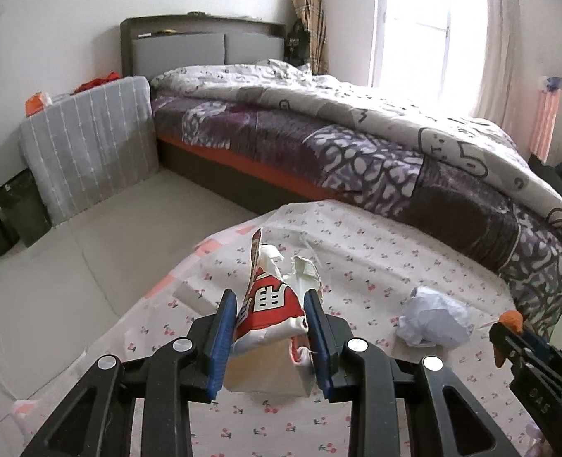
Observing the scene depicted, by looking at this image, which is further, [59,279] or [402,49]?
[402,49]

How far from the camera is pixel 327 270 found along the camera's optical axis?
1.233 ft

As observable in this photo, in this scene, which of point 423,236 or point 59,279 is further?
point 59,279

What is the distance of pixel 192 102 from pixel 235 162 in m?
0.452

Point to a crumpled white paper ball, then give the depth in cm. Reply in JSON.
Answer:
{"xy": [435, 320], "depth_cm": 23.9}

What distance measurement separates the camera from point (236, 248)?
42.0cm

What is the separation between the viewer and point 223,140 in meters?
0.797

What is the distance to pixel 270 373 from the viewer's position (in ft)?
0.282

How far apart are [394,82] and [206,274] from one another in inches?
102.80

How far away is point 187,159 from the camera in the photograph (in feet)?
3.446

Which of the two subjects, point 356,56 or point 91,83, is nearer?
point 91,83

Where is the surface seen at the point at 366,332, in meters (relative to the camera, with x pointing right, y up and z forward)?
(0.111, -0.133, 0.296)

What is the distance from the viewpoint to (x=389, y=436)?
39mm

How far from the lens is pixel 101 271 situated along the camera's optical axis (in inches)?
26.18

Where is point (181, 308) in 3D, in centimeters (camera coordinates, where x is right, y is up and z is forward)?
(-13.2, -10.5, 30.8)

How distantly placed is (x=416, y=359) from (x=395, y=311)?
0.078 m

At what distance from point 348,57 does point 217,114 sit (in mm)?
2092

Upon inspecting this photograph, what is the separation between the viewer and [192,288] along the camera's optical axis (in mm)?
331
